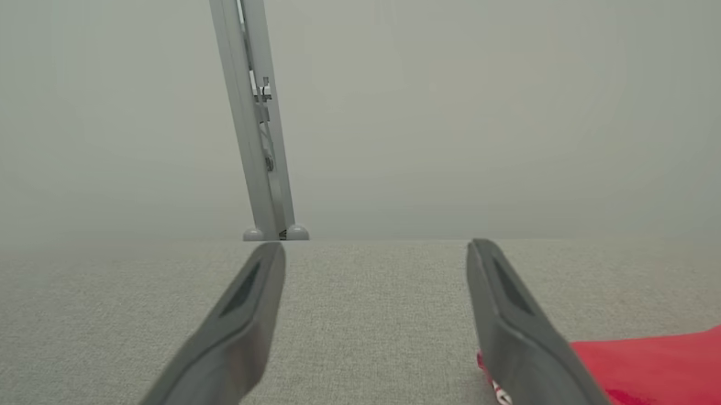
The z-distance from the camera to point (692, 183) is 688 millimetres.
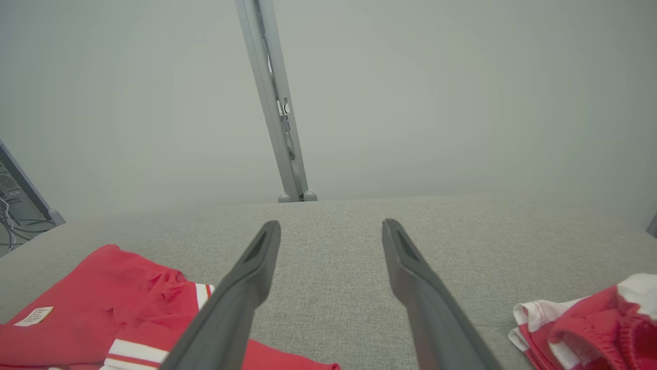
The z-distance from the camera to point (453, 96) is 556 millimetres.
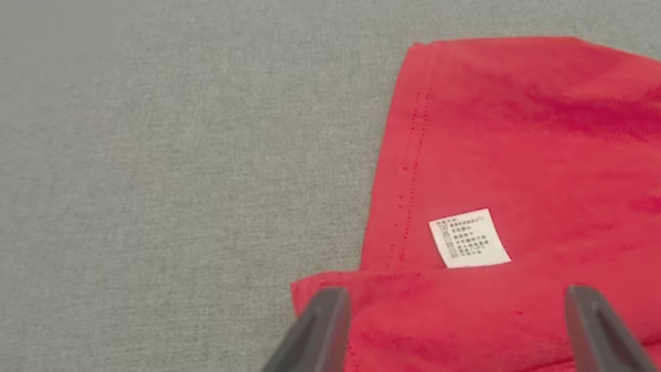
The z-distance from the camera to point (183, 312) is 216 millimetres.
